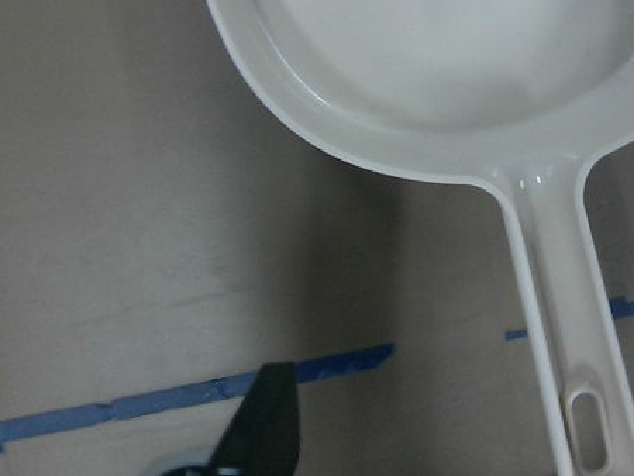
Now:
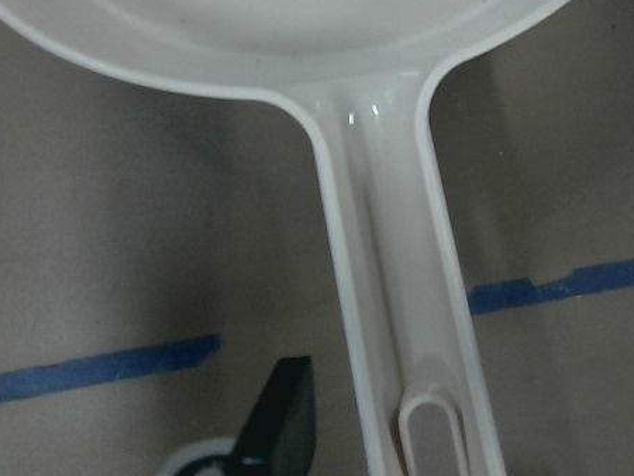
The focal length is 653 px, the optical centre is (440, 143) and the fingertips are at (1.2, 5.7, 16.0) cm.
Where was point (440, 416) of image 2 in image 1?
[593, 404]
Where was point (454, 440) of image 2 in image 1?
[602, 420]
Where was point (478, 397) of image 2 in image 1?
[625, 390]
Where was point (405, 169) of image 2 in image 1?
[564, 226]
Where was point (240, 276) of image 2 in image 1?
[408, 300]
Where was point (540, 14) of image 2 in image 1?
out of view
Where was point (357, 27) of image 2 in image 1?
[500, 110]
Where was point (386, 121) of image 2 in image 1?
[548, 189]
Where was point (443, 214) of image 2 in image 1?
[590, 262]
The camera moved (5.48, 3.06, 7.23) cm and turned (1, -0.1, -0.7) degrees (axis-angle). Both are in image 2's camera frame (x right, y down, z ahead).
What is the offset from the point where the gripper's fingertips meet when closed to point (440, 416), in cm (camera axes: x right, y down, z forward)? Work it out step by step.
Same point in image 1: (593, 404)
Lens distortion: small
With the camera's turn undone = (593, 404) rotated by (-1, 0.1, 0.7) degrees = (592, 419)
Disparity in x = 592 - 440 = 152 px
Pixels from centre = 592 - 440 = 152 px
Depth = (focal length * move right - pixels from centre * move ahead) / disparity = (653 * 5.48 - 152 * 7.23) / 152 = (3578.44 - 1098.96) / 152 = 2479.48 / 152 = 16.3 cm
Right of the camera = (x - centre x) * depth / focal length = (440 - 440) * 16.3 / 653 = 0.0 cm
Down from the camera = (y - centre y) * depth / focal length = (416 - 143) * 16.3 / 653 = 6.8 cm
Offset = (right, down, depth) - fingertips = (0.0, 6.8, 16.3) - (1.2, 5.7, 16.0) = (-1.2, 1.1, 0.3) cm
Is that point where the fingertips would close? maybe
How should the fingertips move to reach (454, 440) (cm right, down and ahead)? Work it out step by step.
Same point in image 1: (602, 420)
Lens distortion: small
With the camera's turn undone = (602, 420) rotated by (-1, 0.1, 0.7) degrees = (601, 436)
Disparity in x = 601 - 454 = 147 px
Pixels from centre = 601 - 440 = 161 px
Depth = (focal length * move right - pixels from centre * move ahead) / disparity = (653 * 5.48 - 161 * 7.23) / 147 = (3578.44 - 1164.03) / 147 = 2414.41 / 147 = 16.4 cm
Right of the camera = (x - centre x) * depth / focal length = (454 - 440) * 16.4 / 653 = 0.4 cm
Down from the camera = (y - centre y) * depth / focal length = (440 - 143) * 16.4 / 653 = 7.5 cm
Offset = (right, down, depth) - fingertips = (0.4, 7.5, 16.4) - (1.2, 5.7, 16.0) = (-0.8, 1.8, 0.4) cm
Is that point where the fingertips would close? maybe
